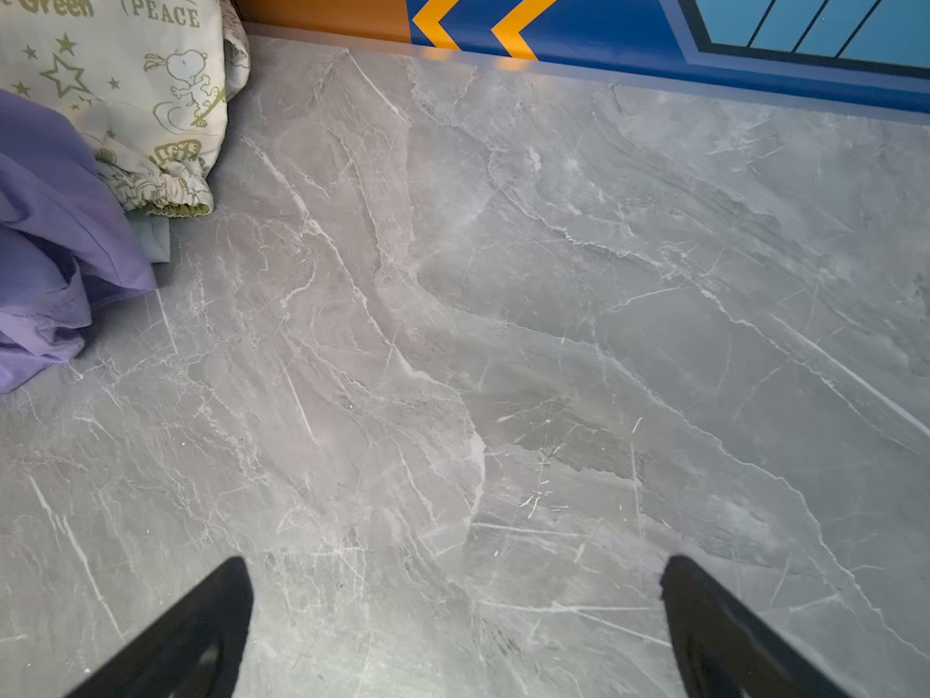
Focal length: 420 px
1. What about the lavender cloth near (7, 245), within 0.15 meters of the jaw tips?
No.
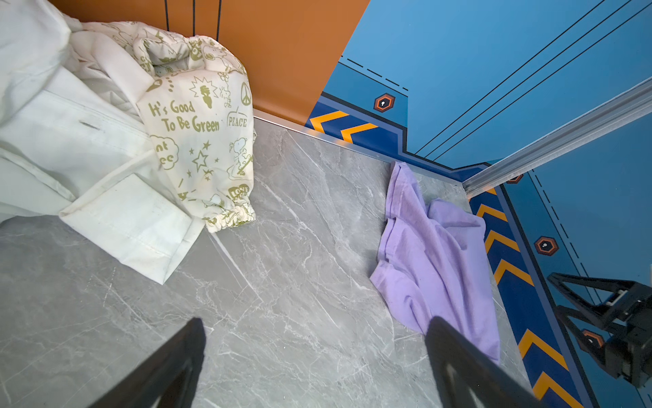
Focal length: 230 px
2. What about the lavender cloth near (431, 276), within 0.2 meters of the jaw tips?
No.
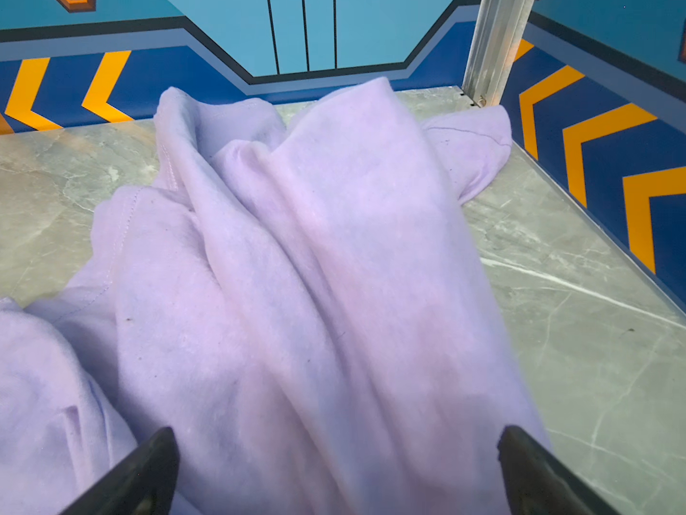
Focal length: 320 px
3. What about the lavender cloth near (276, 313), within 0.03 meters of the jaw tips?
No.
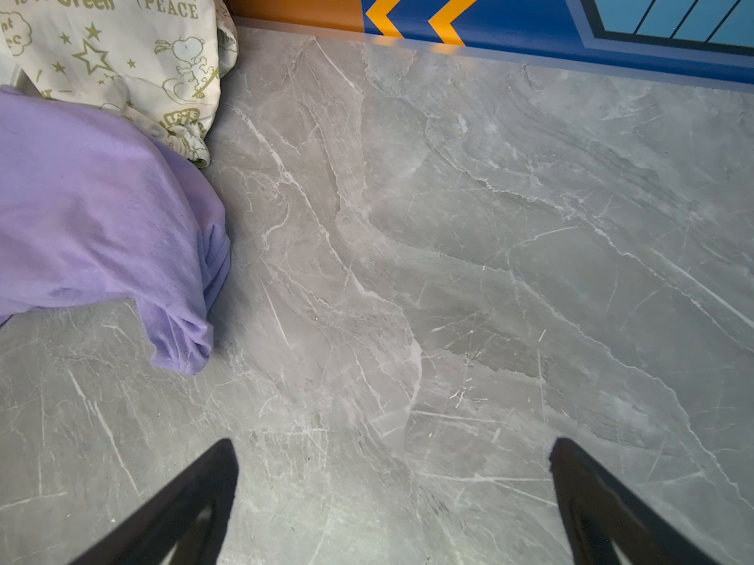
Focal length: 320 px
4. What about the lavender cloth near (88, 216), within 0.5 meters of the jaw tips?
Yes.
